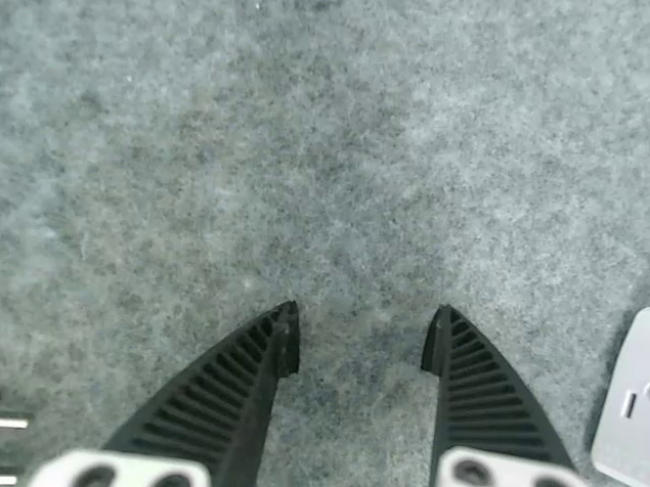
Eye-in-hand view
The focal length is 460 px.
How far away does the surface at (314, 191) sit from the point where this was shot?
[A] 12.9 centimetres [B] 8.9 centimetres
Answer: [A]
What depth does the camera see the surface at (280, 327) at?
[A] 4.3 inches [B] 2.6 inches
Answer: [A]
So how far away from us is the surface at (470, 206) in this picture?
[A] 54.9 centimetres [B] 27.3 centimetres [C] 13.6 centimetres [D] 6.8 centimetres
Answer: [C]
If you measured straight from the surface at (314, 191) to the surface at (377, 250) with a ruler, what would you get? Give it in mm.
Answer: 24 millimetres
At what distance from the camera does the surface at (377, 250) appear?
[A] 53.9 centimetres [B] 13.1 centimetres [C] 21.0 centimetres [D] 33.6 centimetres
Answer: [B]
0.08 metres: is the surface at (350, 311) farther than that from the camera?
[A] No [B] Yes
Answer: [B]
